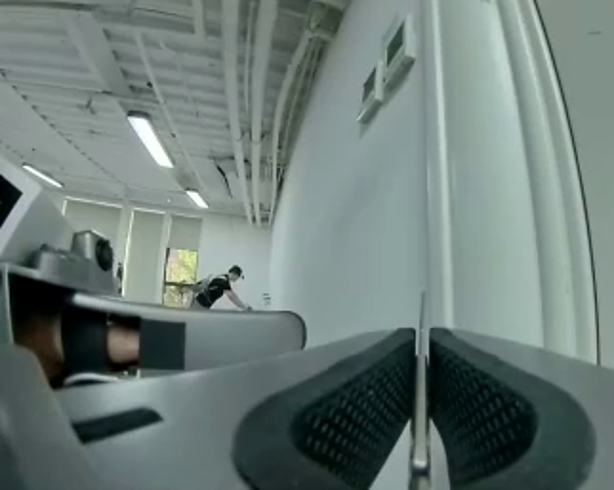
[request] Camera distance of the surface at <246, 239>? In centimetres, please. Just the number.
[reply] 432.3
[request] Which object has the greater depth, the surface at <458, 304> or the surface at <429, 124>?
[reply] surface at <429, 124>
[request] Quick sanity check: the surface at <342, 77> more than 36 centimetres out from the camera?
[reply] yes
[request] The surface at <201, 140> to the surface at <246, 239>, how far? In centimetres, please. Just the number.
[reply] 165.9
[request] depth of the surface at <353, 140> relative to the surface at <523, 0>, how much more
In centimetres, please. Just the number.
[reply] 43.7
